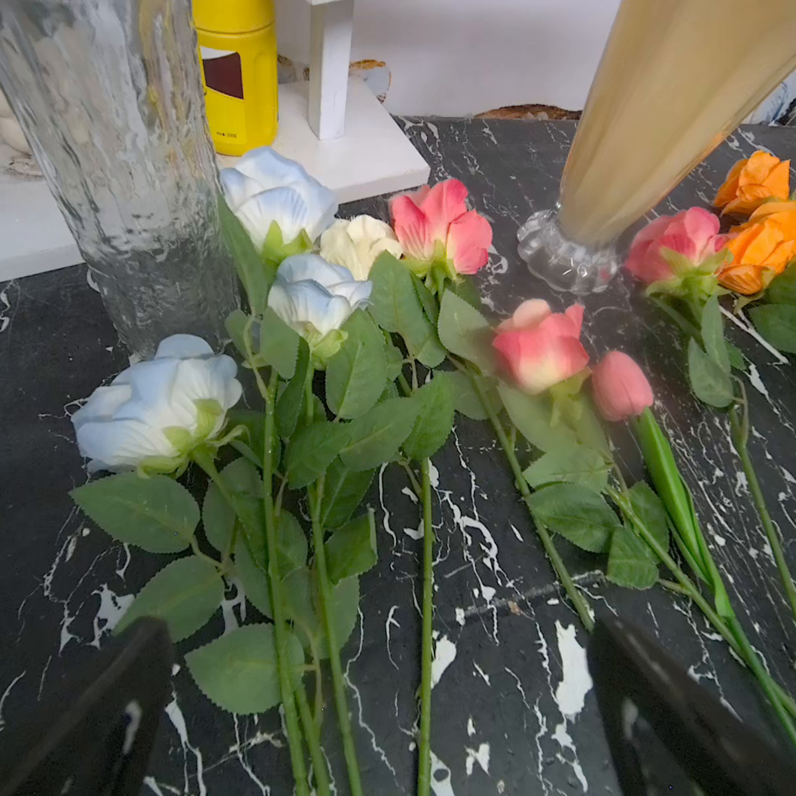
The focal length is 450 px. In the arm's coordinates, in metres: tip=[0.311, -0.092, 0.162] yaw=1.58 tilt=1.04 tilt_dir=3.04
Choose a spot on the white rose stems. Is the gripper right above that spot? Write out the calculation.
White rose stems: at (312, 621)
Spot straight below the gripper: (330, 668)
Offset right in the image ≈ -0.010 m
Offset up in the image ≈ 0.020 m
Image right, in the arm's axes = (cos(yaw), sin(yaw)) = (cos(1.58), sin(1.58)) = (-0.009, 1.000)
Image up, in the arm's axes = (-sin(yaw), cos(yaw)) = (-1.000, -0.009)
Move = offset right × image right + offset up × image up = -0.010 × (-0.009, 1.000) + 0.020 × (-1.000, -0.009) = (-0.020, -0.010) m
Target = tip + move = (0.311, -0.092) + (-0.020, -0.010) = (0.291, -0.102) m
Distance to move = √((-0.020)² + (-0.010)²) = 0.022 m
Lined up (within 0.02 m)? 0.022 ≥ 0.02, so no
